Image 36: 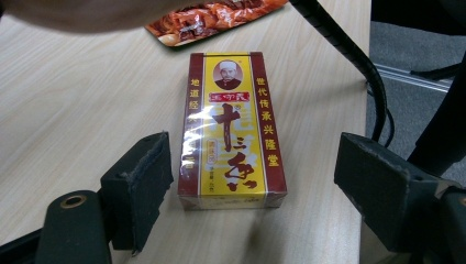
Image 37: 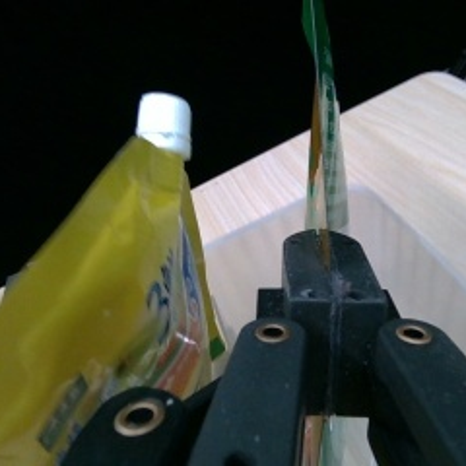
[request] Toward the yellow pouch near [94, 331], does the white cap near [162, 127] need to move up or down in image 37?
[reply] down
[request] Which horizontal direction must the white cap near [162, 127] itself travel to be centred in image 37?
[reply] right
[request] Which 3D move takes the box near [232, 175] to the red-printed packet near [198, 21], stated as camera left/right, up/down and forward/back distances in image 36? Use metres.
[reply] 0.035 m left / 0.138 m up / 0.113 m forward
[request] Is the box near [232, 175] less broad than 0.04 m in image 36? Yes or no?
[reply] no
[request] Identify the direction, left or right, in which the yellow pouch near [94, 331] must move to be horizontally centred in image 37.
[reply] right
